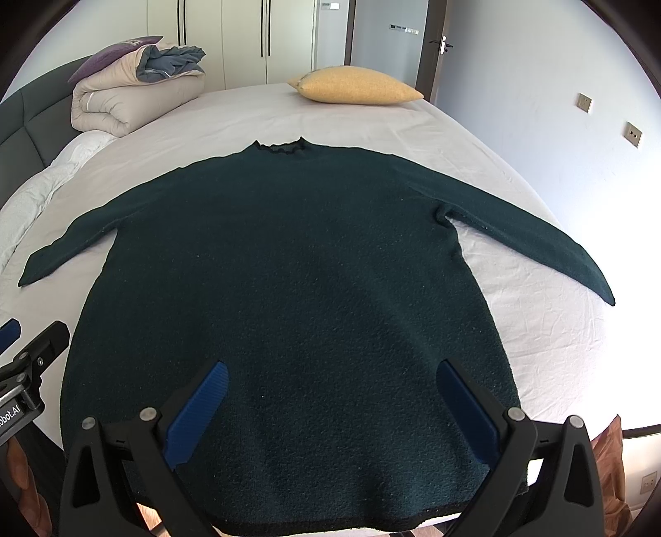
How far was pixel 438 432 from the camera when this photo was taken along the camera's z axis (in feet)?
0.48

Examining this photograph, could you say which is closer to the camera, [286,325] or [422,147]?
[286,325]

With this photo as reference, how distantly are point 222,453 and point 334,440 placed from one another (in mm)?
78

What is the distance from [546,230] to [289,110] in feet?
2.44

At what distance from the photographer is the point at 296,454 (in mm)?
138

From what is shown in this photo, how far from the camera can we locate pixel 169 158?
0.46m

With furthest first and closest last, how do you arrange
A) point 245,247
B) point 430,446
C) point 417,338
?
1. point 245,247
2. point 417,338
3. point 430,446

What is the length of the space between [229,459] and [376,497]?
0.329 ft

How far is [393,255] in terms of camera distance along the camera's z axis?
25.1cm

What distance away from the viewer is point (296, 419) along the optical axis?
15.4 cm

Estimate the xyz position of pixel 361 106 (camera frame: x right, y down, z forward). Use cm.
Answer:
(9.7, -58.1, 68.4)

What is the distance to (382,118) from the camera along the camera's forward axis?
0.60 meters

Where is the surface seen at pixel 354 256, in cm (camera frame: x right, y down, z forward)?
(2.3, -2.6, 24.9)

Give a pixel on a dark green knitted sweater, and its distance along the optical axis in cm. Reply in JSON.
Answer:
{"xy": [289, 281], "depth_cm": 23.0}

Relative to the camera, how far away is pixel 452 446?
0.450 feet

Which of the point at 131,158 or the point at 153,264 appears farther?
the point at 131,158

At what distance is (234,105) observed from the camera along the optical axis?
74.8cm

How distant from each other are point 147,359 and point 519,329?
1.167 ft
